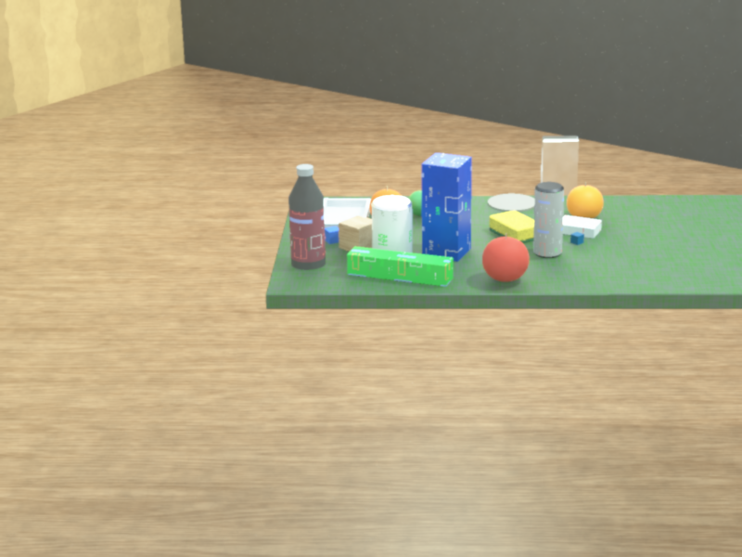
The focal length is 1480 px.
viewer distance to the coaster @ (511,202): 3.0 meters
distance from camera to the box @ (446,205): 2.7 meters
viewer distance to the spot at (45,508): 3.2 meters
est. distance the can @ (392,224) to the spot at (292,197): 0.2 meters
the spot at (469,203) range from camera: 2.7 meters
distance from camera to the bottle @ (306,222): 2.7 meters
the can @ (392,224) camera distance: 2.7 meters
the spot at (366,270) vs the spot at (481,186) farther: the spot at (481,186)
